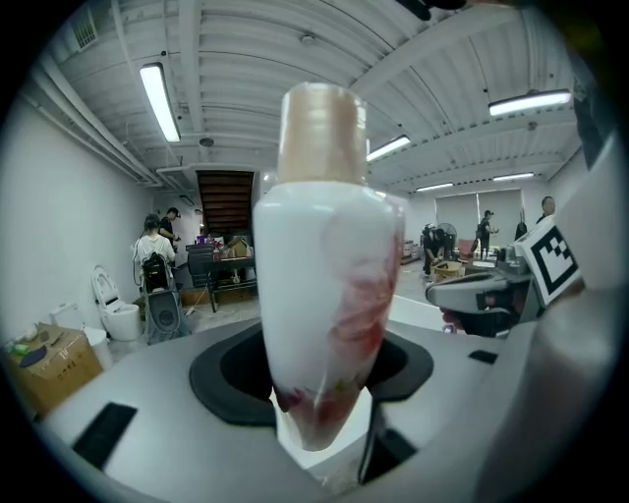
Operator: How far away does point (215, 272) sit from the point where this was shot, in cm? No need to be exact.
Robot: 254 cm
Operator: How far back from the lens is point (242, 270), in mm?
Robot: 2974 mm
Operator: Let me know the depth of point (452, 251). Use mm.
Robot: 4523 mm
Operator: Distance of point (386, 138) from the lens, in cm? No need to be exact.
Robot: 219 cm
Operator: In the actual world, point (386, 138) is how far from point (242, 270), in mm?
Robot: 3900 mm
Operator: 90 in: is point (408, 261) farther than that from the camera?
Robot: yes
